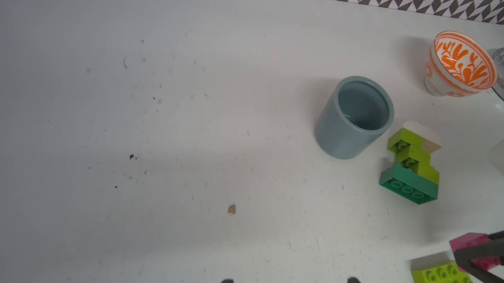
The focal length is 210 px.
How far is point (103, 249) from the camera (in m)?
0.213
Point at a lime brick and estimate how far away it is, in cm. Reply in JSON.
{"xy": [441, 282], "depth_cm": 25.3}
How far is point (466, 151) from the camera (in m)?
0.359
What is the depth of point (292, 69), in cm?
34.8
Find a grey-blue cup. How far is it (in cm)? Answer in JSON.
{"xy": [366, 101], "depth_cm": 28.2}
